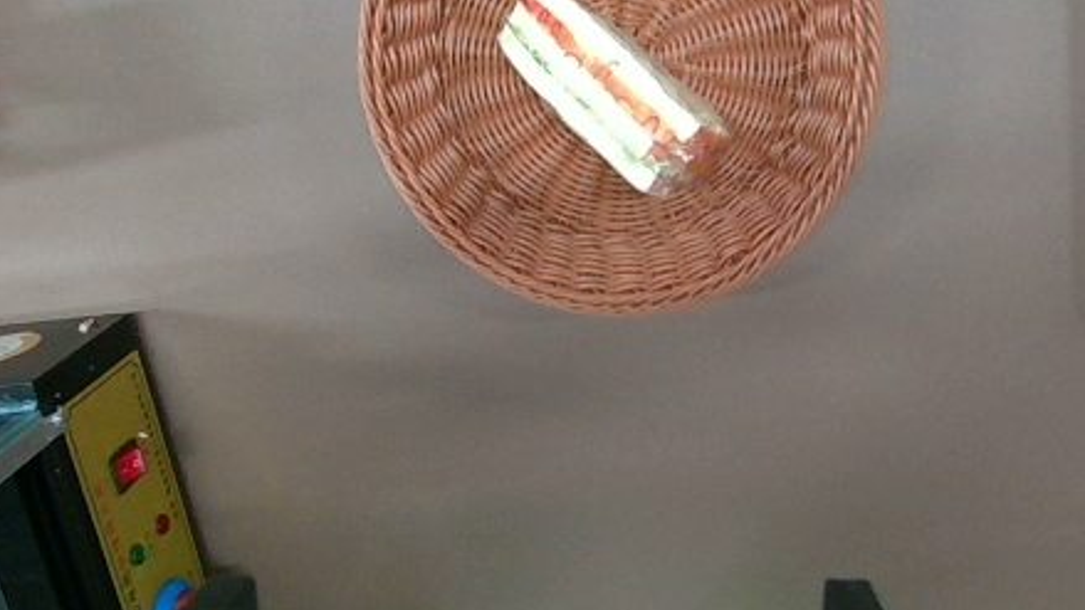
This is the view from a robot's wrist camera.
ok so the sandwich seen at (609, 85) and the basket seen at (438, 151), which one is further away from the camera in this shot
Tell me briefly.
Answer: The basket is deeper.
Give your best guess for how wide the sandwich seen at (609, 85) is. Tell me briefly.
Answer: Close to 5.4 cm.
